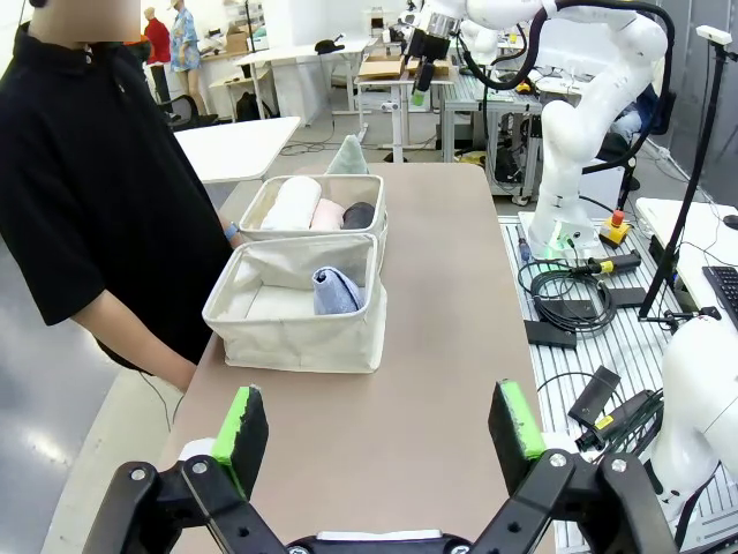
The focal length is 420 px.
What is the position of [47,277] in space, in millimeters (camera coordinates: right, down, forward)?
(-459, -6, 475)

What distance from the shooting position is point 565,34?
6.869 feet

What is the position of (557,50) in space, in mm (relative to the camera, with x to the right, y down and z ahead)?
(1210, -1475, 2187)

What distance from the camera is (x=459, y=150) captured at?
121.10 inches

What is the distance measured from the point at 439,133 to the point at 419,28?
2.93m

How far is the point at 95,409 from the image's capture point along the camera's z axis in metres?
1.66

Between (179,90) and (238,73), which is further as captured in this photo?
(238,73)

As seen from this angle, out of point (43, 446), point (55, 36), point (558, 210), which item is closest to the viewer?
point (55, 36)

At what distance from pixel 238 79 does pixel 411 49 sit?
3.85 metres

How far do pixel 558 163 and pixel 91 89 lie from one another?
3.389 feet

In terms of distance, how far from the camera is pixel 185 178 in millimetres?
736

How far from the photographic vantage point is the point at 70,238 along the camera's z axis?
1.656 ft

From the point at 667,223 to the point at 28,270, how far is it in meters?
1.57

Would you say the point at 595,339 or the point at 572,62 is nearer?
the point at 595,339

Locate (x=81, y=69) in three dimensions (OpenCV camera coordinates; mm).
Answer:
(-444, -328, 478)

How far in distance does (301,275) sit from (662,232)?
3.478ft

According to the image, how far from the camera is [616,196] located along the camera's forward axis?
2.22 metres

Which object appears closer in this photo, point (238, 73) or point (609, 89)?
point (609, 89)

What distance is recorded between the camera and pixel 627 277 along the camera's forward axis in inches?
39.28

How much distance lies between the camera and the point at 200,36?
3.84 m

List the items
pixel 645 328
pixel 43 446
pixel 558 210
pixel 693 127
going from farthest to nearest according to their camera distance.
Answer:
pixel 693 127 > pixel 43 446 > pixel 558 210 > pixel 645 328

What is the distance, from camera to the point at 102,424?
1593 mm

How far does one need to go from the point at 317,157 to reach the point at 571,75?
226.2 centimetres
